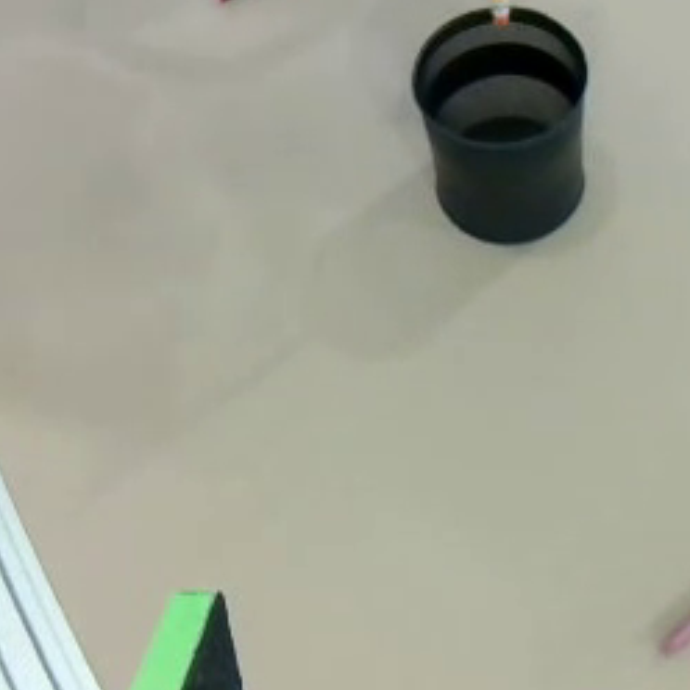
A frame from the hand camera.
Question: Can u tell how long the pen holder is
A rough figure will do.
Answer: About 113 millimetres.

Question: Tell me the distance between the camera and the pen holder. A rough figure will do.
Answer: About 512 millimetres from the camera.

Question: Before the grasp: does the pen holder fit within a 50 millimetres grip aperture?
Answer: No

